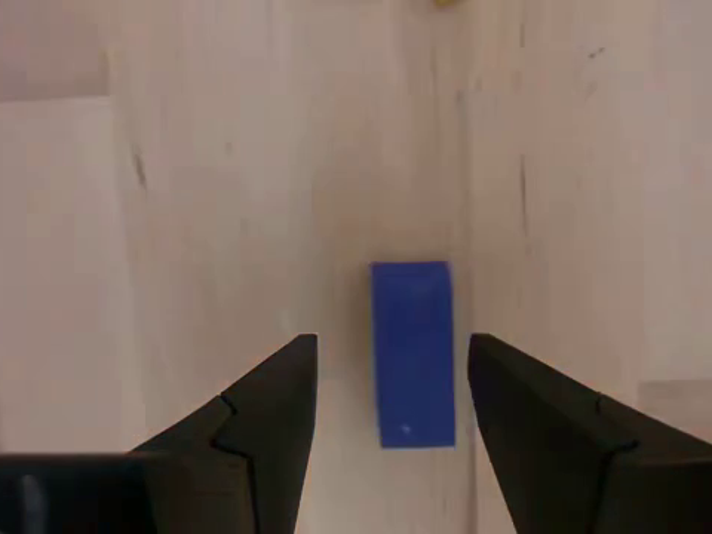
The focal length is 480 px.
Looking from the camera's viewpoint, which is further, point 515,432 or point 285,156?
point 285,156

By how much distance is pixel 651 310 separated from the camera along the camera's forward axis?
13.0 centimetres

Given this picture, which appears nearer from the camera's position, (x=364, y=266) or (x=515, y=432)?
(x=515, y=432)

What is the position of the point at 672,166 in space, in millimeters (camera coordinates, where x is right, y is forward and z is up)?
(83, 126, 26)

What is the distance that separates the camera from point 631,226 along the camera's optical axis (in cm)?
12.7

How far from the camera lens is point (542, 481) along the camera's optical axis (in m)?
0.076

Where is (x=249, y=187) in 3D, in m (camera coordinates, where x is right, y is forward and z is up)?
(-0.027, 0.123, 0.020)

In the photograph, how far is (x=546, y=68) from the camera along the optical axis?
0.122 metres

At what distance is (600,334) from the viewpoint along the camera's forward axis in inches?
5.15

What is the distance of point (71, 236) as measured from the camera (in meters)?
0.124

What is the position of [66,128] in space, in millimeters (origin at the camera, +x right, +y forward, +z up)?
(-73, 120, 35)

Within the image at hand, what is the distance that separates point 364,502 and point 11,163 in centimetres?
13.0

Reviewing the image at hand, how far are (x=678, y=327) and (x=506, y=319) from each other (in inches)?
1.90

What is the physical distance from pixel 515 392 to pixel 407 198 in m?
0.059

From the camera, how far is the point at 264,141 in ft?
0.401

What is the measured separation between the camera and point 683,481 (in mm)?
49

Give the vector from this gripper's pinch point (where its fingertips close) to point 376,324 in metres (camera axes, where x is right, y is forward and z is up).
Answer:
(-0.005, 0.013, 0.004)

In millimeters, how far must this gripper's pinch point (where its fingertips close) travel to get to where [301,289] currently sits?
33

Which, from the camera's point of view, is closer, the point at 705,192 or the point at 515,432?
the point at 515,432

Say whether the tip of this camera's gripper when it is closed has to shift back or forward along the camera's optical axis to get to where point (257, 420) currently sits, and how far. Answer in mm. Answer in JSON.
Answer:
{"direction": "back", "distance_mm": 44}

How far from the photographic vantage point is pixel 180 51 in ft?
0.390

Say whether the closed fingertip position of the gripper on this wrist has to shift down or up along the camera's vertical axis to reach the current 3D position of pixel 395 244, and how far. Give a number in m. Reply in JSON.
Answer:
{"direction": "up", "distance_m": 0.025}

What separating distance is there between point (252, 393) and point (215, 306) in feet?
0.193

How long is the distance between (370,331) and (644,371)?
0.253 ft

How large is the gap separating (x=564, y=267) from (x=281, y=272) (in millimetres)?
75
